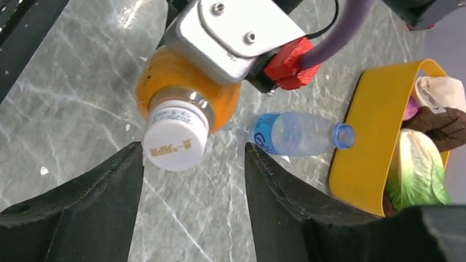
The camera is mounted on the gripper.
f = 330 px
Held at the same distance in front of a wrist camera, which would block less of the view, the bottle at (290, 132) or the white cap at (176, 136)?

the white cap

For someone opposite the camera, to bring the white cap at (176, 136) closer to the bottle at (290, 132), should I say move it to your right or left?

left

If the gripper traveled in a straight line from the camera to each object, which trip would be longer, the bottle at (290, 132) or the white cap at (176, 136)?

the bottle

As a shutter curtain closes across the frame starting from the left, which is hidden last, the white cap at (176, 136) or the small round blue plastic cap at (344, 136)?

the small round blue plastic cap

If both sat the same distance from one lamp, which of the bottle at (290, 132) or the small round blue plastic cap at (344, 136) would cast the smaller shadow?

the small round blue plastic cap

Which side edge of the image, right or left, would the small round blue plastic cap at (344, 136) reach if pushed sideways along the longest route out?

left

